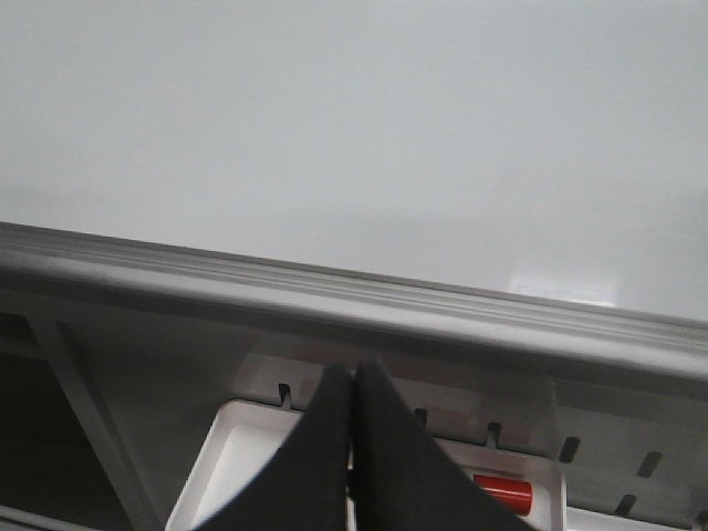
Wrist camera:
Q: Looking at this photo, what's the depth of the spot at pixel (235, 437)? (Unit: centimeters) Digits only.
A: 33.2
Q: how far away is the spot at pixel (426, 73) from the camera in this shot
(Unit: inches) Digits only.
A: 8.4
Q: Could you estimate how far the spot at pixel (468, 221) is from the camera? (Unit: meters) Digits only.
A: 0.207
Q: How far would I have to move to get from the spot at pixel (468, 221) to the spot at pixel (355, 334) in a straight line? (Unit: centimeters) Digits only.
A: 6.2
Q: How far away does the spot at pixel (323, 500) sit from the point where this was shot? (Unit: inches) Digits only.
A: 2.6
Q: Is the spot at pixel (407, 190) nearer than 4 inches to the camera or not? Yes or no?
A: no
